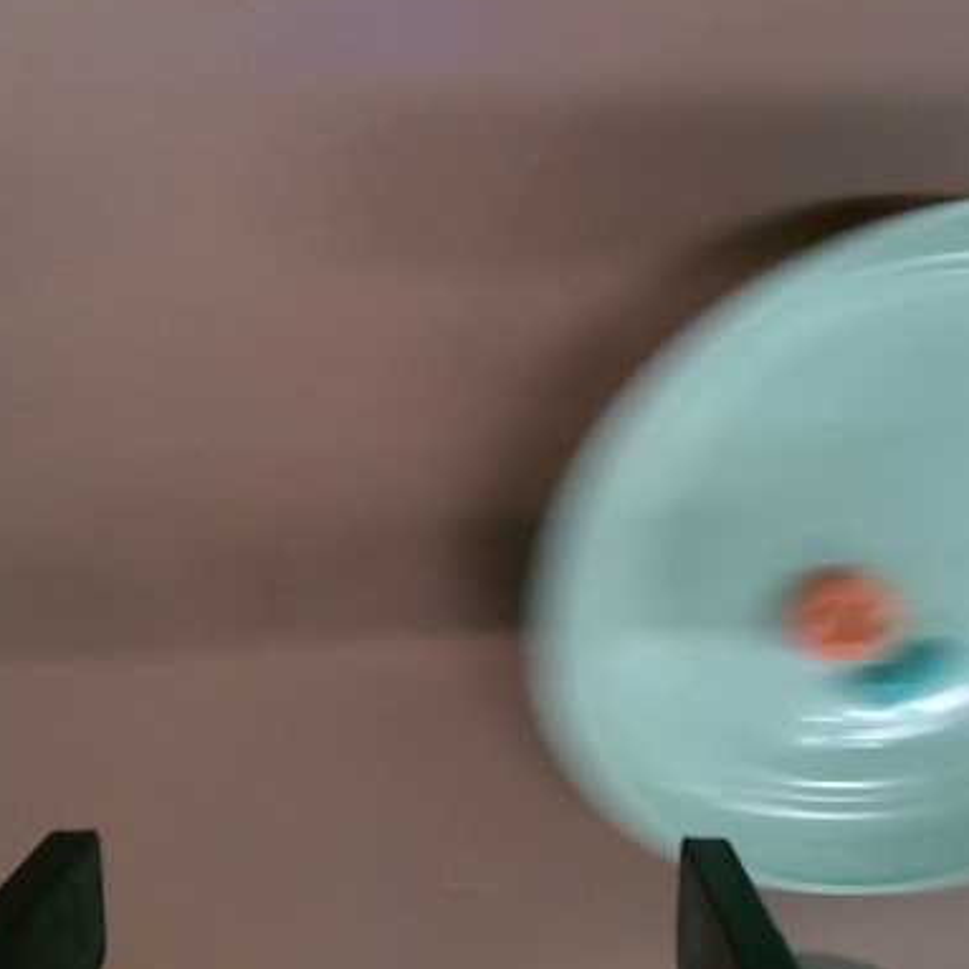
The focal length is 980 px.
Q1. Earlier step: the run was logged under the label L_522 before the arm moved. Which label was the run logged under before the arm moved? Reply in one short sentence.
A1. The run was logged under the label L_522.

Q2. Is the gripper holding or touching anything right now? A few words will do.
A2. Nothing that can be seen

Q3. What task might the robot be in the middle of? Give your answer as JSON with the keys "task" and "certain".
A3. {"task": "possibly picking up or placing a small item on a plate", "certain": false}

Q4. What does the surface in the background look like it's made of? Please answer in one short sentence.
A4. It looks like a smooth brown surface, possibly wood, but the blur makes it hard to be sure.

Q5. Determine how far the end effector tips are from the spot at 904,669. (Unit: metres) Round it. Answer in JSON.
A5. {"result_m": 0.17}

